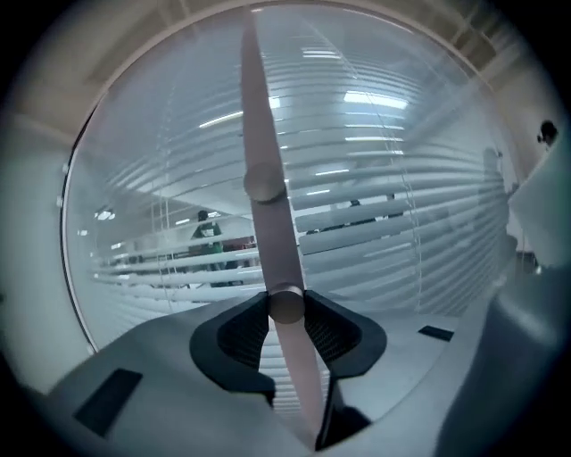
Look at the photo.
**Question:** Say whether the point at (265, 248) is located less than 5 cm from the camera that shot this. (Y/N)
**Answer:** N

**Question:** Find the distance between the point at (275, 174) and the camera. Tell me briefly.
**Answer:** Depth: 11.2 cm.

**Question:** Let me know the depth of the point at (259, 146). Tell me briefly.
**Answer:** Looks like 11.8 cm.

